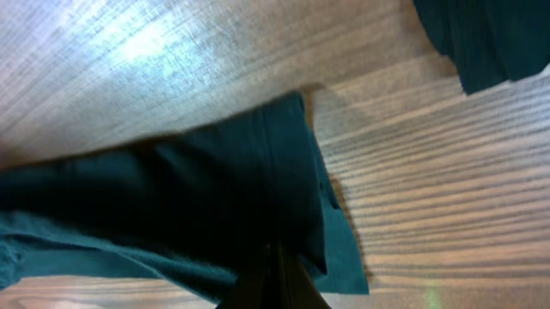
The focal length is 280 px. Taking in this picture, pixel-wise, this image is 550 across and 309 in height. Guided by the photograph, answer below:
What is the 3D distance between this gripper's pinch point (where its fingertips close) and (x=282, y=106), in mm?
83

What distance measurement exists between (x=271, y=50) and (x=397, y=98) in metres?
0.066

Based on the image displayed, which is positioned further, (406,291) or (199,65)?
(406,291)

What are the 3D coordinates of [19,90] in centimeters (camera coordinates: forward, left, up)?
(20.0, 18.3, 4.6)

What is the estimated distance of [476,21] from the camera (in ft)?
0.314

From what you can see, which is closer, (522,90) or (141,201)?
(522,90)

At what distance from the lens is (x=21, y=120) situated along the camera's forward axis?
0.218m

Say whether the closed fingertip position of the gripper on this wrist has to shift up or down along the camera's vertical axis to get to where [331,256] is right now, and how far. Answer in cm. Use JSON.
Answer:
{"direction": "down", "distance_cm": 4.0}

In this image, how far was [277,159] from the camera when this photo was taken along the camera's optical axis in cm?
16.9

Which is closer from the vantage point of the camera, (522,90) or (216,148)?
(522,90)

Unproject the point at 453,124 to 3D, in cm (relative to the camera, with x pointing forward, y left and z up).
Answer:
(13.5, -8.9, 1.4)

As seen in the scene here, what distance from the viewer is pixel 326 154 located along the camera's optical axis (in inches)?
6.43

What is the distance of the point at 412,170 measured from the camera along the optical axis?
6.11 inches

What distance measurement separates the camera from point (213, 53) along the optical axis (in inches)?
5.76

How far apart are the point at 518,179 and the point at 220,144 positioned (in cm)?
16.5

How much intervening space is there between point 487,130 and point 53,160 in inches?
12.22

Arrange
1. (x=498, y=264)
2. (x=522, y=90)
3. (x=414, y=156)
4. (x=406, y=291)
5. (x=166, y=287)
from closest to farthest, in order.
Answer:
(x=522, y=90) < (x=414, y=156) < (x=498, y=264) < (x=406, y=291) < (x=166, y=287)

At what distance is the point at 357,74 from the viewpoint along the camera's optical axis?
134 millimetres

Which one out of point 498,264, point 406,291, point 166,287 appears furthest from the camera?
point 166,287

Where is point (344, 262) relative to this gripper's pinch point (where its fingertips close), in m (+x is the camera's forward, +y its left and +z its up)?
(0.111, -0.053, -0.046)

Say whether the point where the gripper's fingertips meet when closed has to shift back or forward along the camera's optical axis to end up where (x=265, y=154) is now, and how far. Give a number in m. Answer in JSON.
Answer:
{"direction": "forward", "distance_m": 0.076}

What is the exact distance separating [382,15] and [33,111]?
0.246 m

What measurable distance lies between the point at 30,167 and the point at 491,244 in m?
0.368

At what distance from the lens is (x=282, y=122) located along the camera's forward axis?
156 millimetres

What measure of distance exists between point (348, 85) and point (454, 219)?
0.349 ft

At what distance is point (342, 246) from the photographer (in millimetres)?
198

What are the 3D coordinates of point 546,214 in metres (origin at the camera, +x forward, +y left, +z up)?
(0.149, -0.147, -0.033)
